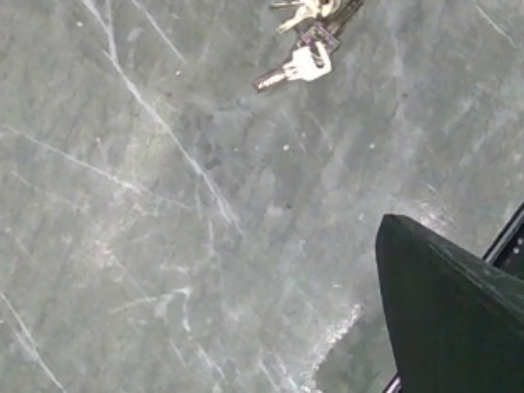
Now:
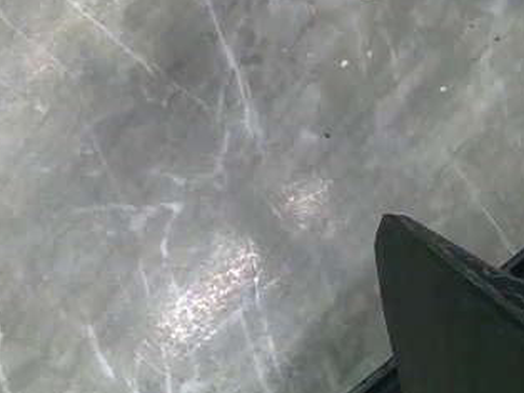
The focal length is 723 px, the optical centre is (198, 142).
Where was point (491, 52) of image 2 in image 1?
[403, 107]
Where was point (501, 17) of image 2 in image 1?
[403, 77]
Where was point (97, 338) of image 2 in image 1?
out of view
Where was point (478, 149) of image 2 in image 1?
[416, 186]
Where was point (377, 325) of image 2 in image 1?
[379, 347]
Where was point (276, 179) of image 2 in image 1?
[258, 250]
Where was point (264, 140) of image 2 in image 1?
[240, 223]
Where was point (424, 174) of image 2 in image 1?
[378, 217]
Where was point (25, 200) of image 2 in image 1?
[73, 311]
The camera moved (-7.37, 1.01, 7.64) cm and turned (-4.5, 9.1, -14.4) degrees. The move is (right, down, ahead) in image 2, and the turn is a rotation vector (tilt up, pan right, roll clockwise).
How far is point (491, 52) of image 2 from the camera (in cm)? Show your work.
Match in image 1: (403, 107)
Lens distortion: small
Corrected for the turn = (403, 107) rotated by (4.5, -9.1, 14.4) degrees = (294, 89)
Parallax in x = 294 - 491 = -197 px
Pixels from centre = 294 - 198 = 96 px
Depth = (focal length * move right - pixels from centre * move ahead) / parallax = (723 * (-7.37) - 96 * 7.64) / (-197) = (-5328.51 - 733.44) / (-197) = -6061.95 / (-197) = 30.8 cm
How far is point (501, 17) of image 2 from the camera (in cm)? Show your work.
Match in image 1: (403, 77)
Lens distortion: small
Corrected for the turn = (403, 77) rotated by (4.5, -9.1, 14.4) degrees = (302, 61)
Parallax in x = 302 - 501 = -199 px
Pixels from centre = 302 - 198 = 104 px
Depth = (focal length * move right - pixels from centre * move ahead) / parallax = (723 * (-7.37) - 104 * 7.64) / (-199) = (-5328.51 - 794.56) / (-199) = -6123.07 / (-199) = 30.8 cm
